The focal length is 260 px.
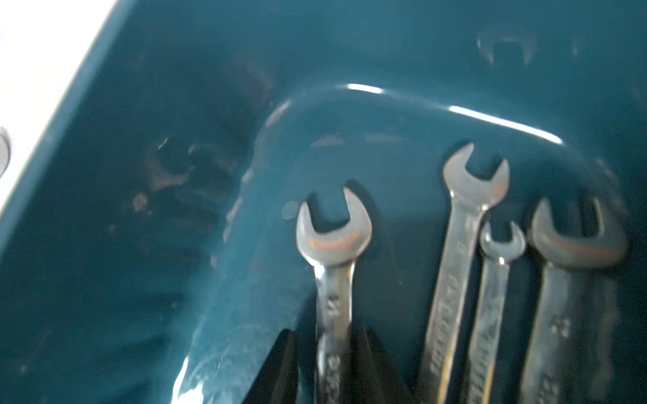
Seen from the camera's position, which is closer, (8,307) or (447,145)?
(8,307)

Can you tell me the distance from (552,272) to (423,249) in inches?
1.64

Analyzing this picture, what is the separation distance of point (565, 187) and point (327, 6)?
3.99 inches

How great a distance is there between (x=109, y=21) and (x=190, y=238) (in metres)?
0.065

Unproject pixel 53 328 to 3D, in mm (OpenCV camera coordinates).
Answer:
(-68, 30, 67)

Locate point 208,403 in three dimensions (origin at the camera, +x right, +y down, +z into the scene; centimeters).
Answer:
(-4.3, 7.0, 10.1)

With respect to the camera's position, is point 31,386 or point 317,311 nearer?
point 31,386

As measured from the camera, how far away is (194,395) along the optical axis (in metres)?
0.102

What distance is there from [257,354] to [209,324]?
22mm

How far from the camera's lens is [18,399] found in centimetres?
6.3

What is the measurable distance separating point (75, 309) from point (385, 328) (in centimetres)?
9.4

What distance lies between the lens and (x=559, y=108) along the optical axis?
0.309 ft

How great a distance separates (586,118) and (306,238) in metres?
0.107

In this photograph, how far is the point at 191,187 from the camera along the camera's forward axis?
93mm

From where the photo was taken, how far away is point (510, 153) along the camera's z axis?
0.328ft

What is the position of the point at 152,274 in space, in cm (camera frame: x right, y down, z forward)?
(-5.7, 2.2, 8.9)

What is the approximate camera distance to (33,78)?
0.488ft

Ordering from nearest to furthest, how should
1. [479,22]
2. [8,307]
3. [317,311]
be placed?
[8,307] < [479,22] < [317,311]

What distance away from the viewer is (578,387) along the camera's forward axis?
8.5 centimetres

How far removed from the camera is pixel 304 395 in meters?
0.093

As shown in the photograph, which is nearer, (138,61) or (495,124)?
(138,61)

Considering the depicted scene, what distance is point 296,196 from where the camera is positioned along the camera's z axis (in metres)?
0.109

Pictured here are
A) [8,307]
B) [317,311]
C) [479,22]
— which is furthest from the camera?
[317,311]
